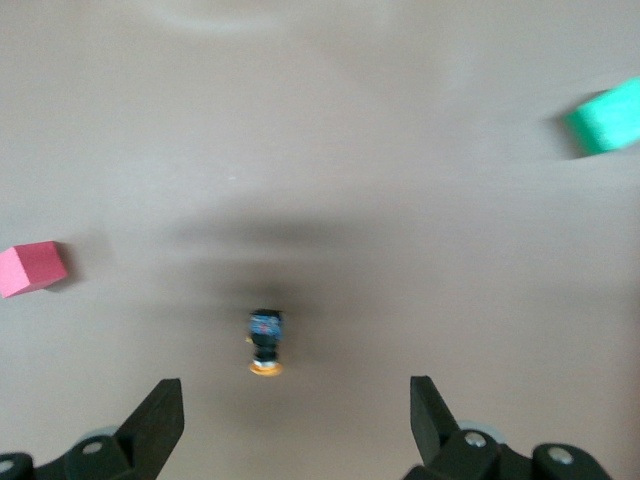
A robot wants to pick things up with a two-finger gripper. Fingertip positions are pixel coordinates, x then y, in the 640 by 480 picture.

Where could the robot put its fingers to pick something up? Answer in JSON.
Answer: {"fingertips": [[245, 355], [289, 347]]}

